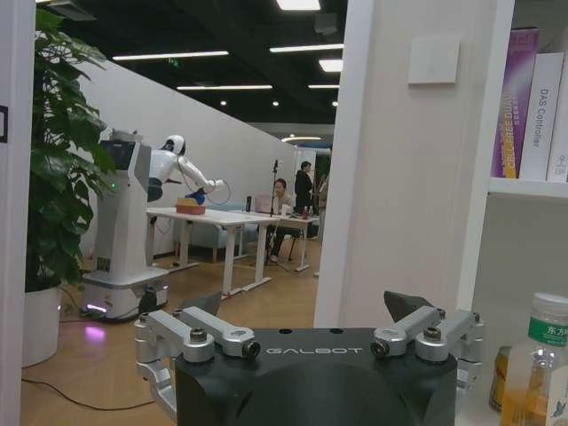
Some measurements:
(1) Camera-to-point at [414, 210] range (cm)? Round it. Write numbers in words.
Solution: sixty-eight centimetres
(2) Of the point at [153, 98] and the point at [258, 142], which one is farther from the camera?
Solution: the point at [258, 142]
(3) Compute the depth of the point at [72, 92] in camera coordinates. [cm] Round it. Write numbers in words.
Solution: one hundred eighty-nine centimetres
